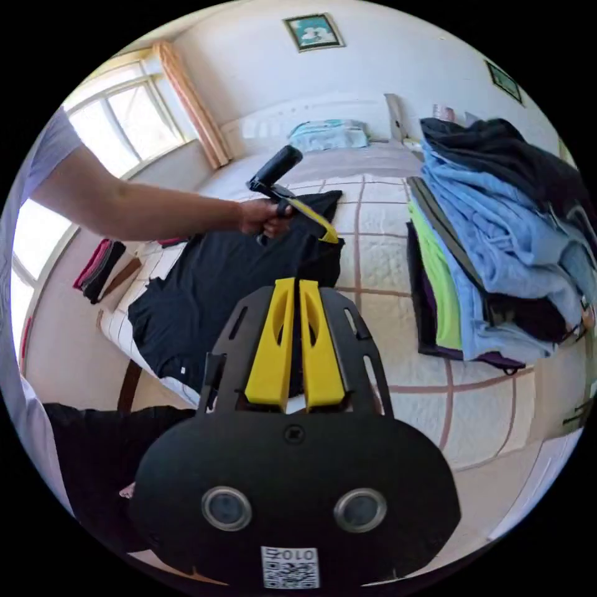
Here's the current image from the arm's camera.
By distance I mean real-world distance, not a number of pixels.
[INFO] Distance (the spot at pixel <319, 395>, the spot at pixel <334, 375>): 1.0 cm
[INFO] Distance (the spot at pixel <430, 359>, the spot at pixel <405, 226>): 35.1 cm
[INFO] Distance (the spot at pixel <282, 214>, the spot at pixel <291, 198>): 3.7 cm
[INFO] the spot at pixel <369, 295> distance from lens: 32.6 cm
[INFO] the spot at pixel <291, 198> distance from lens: 28.5 cm
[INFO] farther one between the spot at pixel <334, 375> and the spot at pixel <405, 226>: the spot at pixel <405, 226>
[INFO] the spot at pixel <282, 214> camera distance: 28.7 cm
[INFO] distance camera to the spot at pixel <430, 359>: 23.6 cm
